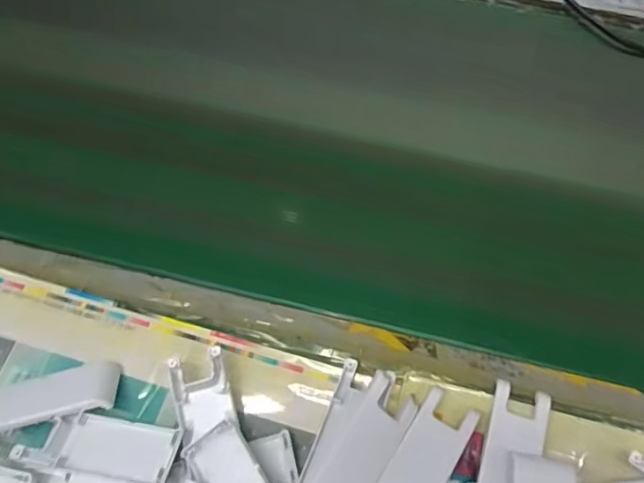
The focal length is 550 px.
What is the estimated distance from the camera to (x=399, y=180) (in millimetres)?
755

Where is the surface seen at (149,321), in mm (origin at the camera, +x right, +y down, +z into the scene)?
(-131, 63, 437)

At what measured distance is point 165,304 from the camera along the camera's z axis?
1.460 feet

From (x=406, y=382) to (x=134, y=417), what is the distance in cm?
19.7

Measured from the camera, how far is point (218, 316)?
0.435m

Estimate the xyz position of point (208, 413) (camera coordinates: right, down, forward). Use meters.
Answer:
(-0.077, 0.122, 0.389)

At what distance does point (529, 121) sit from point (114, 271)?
0.552 m

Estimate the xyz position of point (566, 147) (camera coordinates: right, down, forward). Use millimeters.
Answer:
(334, -126, 716)

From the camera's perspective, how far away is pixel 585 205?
0.734 m

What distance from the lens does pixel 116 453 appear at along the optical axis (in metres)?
0.387

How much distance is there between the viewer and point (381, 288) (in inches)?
31.27

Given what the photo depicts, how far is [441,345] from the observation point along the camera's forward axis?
16.43 inches

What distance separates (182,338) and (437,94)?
47.5cm

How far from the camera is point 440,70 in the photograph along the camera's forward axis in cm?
70.1

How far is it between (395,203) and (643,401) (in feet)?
1.444

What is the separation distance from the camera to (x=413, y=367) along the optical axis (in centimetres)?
40.2

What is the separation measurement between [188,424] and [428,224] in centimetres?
49.0
